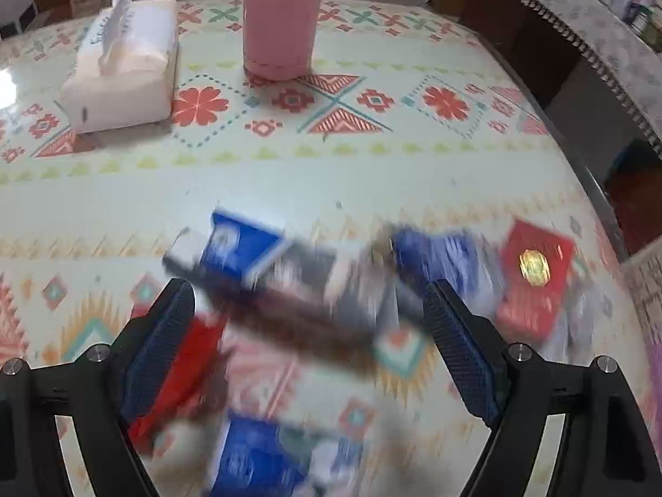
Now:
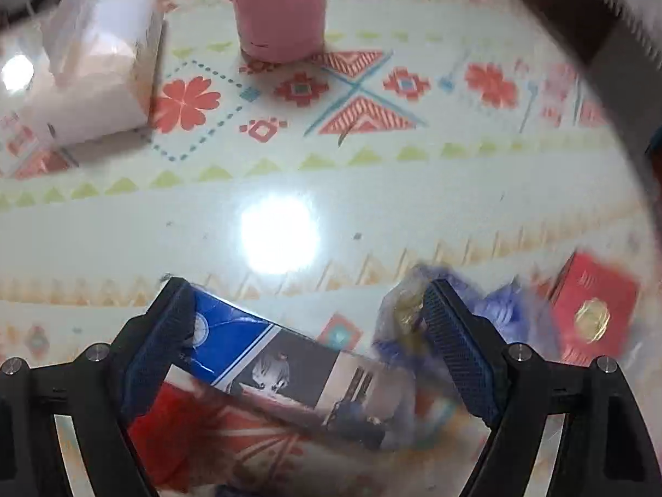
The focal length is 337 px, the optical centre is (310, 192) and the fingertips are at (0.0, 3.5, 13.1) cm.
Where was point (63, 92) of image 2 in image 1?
[105, 82]
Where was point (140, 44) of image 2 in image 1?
[170, 53]
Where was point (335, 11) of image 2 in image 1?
[320, 43]
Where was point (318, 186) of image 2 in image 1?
[307, 169]
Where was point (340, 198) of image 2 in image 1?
[325, 178]
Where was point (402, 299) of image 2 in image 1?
[375, 245]
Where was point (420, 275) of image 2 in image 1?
[389, 231]
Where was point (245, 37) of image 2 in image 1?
[250, 58]
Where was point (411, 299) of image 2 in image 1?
[381, 245]
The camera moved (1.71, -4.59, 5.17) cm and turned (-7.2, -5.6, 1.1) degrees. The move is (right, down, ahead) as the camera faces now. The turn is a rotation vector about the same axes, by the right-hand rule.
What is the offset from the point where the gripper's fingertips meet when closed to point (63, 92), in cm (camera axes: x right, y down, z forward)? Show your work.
Match in image 1: (105, 82)
Lens distortion: too large to triangulate
Depth by eye ~ 16.0 cm
Right of the camera ~ -15.2 cm
Down from the camera ~ -6.2 cm
From the fingertips = (right, down, depth) - fingertips = (-15.2, -6.2, 16.0) - (0.0, 3.5, 13.1) = (-15.2, -9.7, 2.9) cm
Between the fingers? no
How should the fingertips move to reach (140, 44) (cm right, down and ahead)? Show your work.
Match in image 1: (170, 53)
Lens distortion: too large to triangulate
Depth by eye ~ 18.7 cm
Right of the camera ~ -11.2 cm
Down from the camera ~ -9.8 cm
From the fingertips = (right, down, depth) - fingertips = (-11.2, -9.8, 18.7) - (0.0, 3.5, 13.1) = (-11.2, -13.3, 5.6) cm
Between the fingers? no
